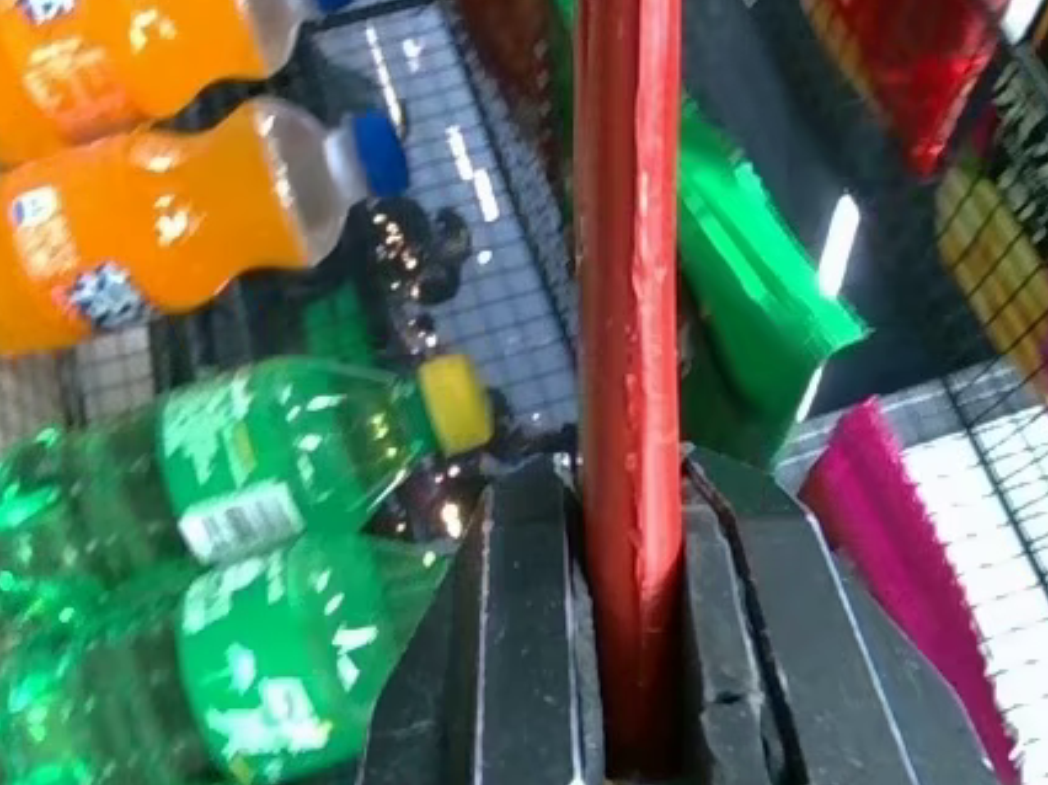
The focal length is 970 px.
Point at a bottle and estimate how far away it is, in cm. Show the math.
Position in the image: (77, 244)
Endpoints: (140, 131), (194, 305)
Span in pixels = √((194 − 140)² + (305 − 131)²) = 182 px
Physical span ≈ 6.1 cm
Distance from the camera = focal length × physical span ÷ span in pixels = 970 × 6.1 ÷ 182 = 32.5 cm
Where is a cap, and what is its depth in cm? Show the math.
Position in the image: (456, 394)
Endpoints: (442, 358), (473, 449)
Span in pixels = √((473 − 442)² + (449 − 358)²) = 96 px
Physical span ≈ 3.0 cm
Distance from the camera = focal length × physical span ÷ span in pixels = 970 × 3.0 ÷ 96 = 30.3 cm
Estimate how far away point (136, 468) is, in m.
0.28
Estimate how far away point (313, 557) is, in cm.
27.2
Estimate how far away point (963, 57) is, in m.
0.34
